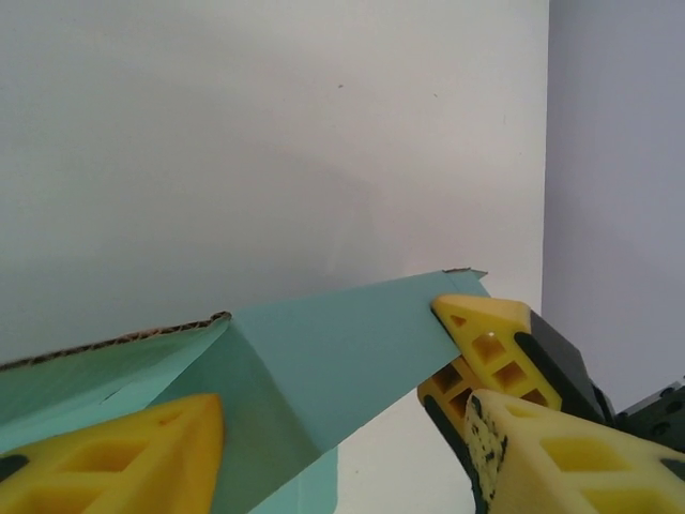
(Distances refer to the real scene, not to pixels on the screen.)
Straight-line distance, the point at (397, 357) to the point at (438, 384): 5.2 centimetres.
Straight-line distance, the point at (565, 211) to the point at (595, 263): 9.1 centimetres.
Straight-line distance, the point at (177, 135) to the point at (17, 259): 8.6 centimetres.
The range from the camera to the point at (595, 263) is 63.2 centimetres.
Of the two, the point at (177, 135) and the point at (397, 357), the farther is the point at (177, 135).
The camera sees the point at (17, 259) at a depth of 15.8 centimetres.
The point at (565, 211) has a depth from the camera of 65.2 centimetres.
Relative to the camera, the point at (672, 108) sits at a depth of 55.8 centimetres.
